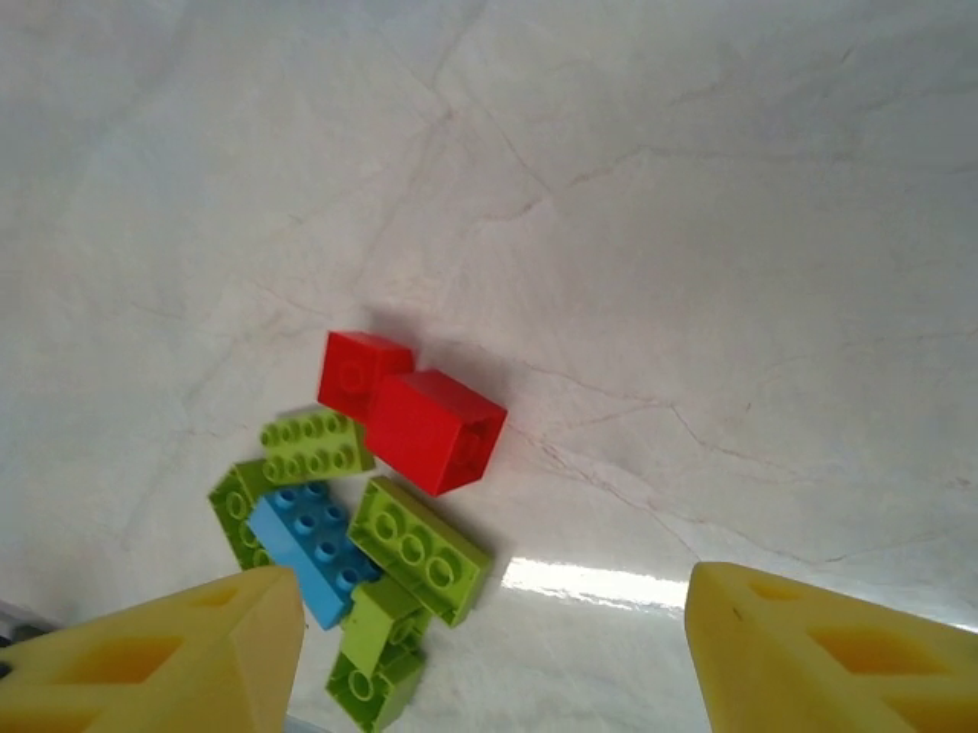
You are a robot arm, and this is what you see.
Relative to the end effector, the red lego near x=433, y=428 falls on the left.
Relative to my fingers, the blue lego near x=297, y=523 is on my left.
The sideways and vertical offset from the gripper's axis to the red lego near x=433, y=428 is 1.9 centimetres to the left and 4.1 centimetres down.
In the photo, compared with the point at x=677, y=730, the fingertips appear higher.
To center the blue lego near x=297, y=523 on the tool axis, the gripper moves 8.2 centimetres to the left and 10.2 centimetres down.
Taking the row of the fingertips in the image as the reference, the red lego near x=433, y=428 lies above it.
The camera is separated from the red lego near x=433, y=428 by 21.3 centimetres.
